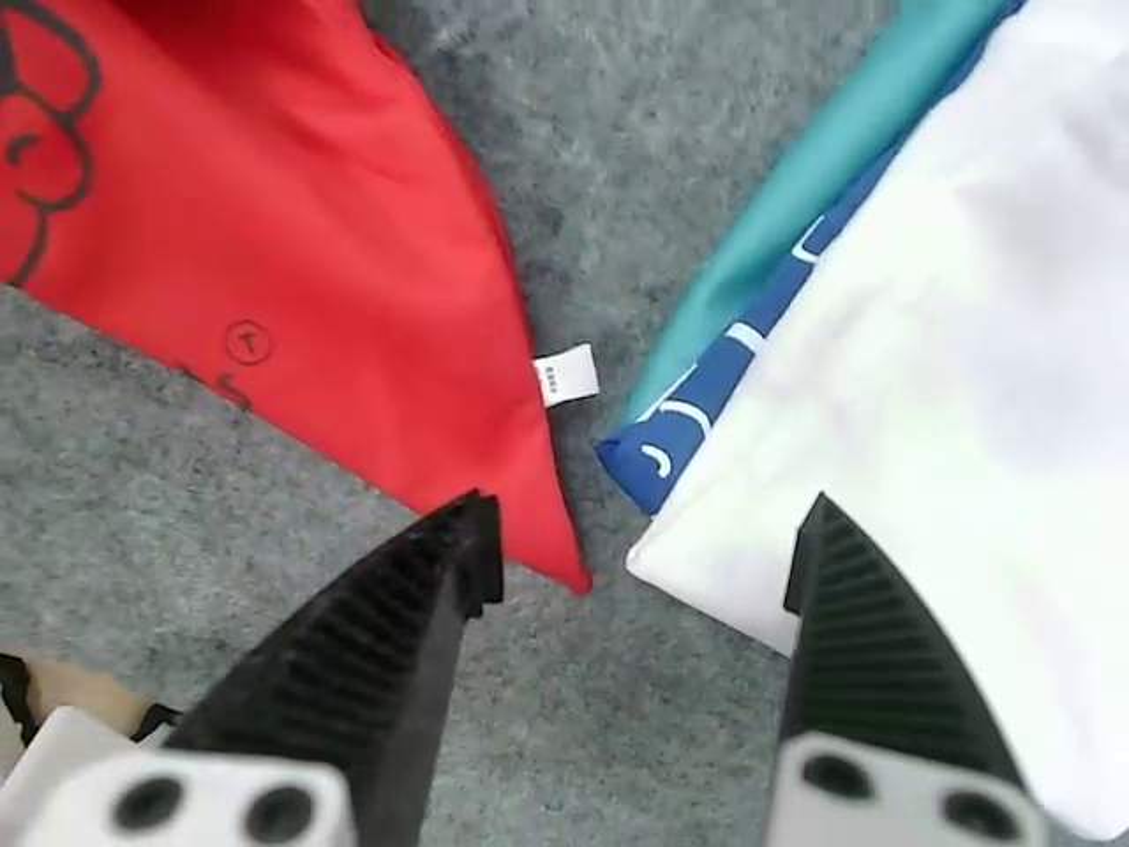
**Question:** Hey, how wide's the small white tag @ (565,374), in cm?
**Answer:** 1.6 cm

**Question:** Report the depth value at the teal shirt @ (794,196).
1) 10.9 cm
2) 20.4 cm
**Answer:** 2

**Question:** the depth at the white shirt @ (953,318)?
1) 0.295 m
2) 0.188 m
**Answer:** 2

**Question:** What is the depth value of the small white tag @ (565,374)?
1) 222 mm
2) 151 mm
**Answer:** 1

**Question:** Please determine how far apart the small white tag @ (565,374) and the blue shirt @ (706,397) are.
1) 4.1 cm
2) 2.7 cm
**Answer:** 1

